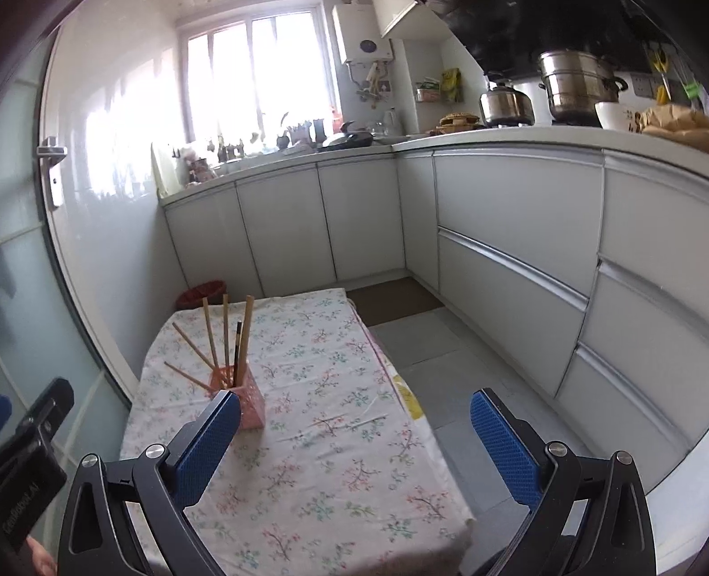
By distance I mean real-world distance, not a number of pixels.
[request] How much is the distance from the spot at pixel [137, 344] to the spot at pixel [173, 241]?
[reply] Approx. 645 millimeters.
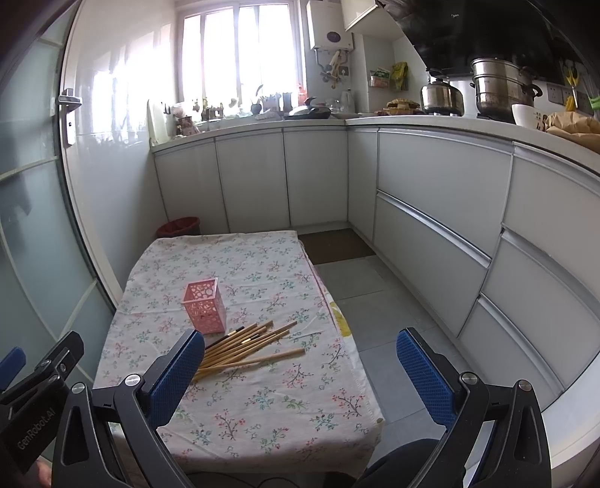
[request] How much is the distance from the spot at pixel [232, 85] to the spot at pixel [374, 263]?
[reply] Approx. 1748 millimeters.
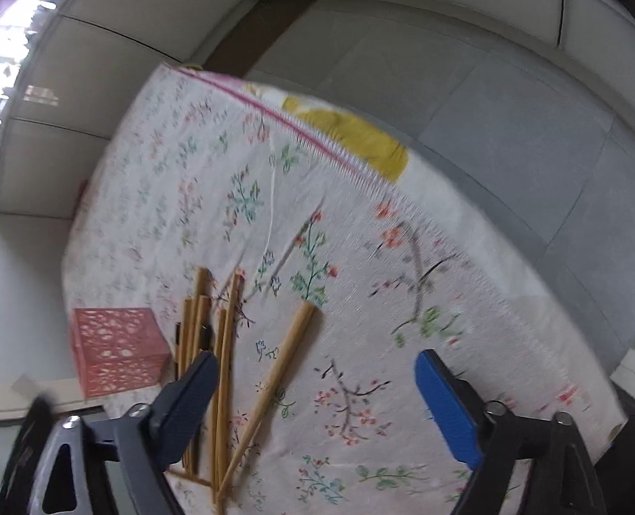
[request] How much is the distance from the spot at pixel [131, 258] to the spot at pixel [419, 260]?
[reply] Approx. 345 millimeters.
